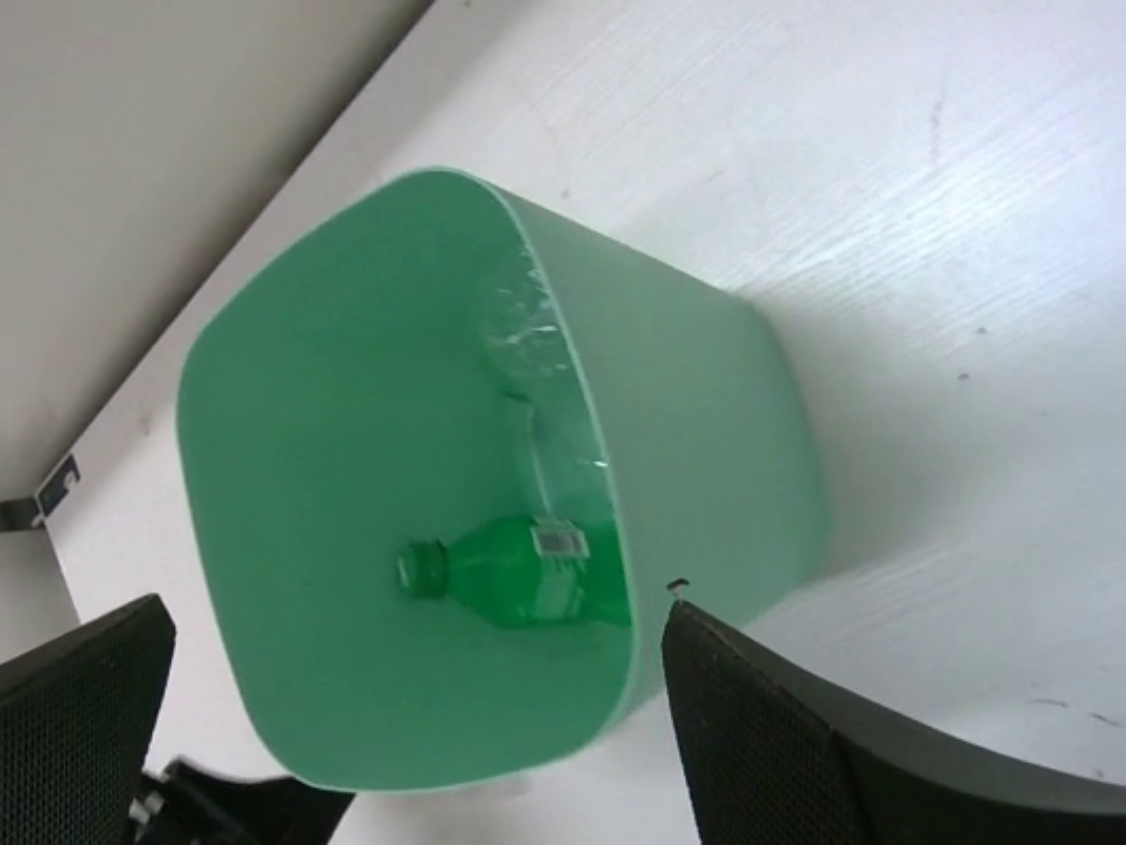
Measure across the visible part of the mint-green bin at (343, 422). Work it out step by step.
Actual size ≈ 30.3 cm
Opposite edges: (201, 561), (785, 366)
Apparent size = sqrt((785 - 201)^2 + (561 - 366)^2) = 616 px
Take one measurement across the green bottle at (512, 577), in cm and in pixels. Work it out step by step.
Actual size ≈ 6.3 cm
Opposite edges: (511, 517), (513, 627)
Apparent size = sqrt((513 - 511)^2 + (627 - 517)^2) = 110 px
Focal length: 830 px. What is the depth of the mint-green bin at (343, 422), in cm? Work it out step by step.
Distance = focal length * actual size / apparent size = 830 * 30.3 / 616 = 40.8 cm
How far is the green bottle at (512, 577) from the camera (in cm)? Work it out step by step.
Distance = focal length * actual size / apparent size = 830 * 6.3 / 110 = 47.5 cm
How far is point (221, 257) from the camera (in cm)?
74.0
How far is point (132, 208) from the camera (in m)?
0.633
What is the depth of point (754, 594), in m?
0.332
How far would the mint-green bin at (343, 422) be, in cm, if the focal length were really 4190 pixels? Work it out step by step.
Distance = focal length * actual size / apparent size = 4190 * 30.3 / 616 = 206.1 cm
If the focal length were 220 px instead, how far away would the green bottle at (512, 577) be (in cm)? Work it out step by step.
Distance = focal length * actual size / apparent size = 220 * 6.3 / 110 = 12.6 cm
